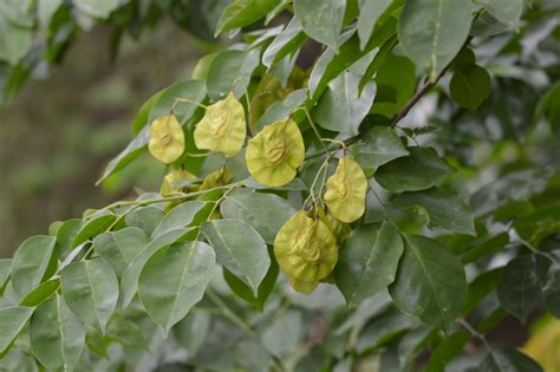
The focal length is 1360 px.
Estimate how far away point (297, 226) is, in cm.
85.8
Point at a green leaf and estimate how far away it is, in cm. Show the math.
Position in the image: (175, 281)
Edges: (150, 317), (202, 242)
Size in the image = √((202 - 150)² + (317 - 242)²) = 91 px
Actual size ≈ 5.6 cm
Distance = focal length · actual size / size in the image = 1360 · 5.6 / 91 = 83.7 cm
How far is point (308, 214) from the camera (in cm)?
86.9
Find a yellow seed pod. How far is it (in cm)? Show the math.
Position in the image: (305, 248)
Edges: (291, 219), (320, 279)
Size in the image = √((320 - 291)² + (279 - 219)²) = 67 px
Actual size ≈ 4.3 cm
Distance = focal length · actual size / size in the image = 1360 · 4.3 / 67 = 87.3 cm
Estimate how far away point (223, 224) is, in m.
0.863
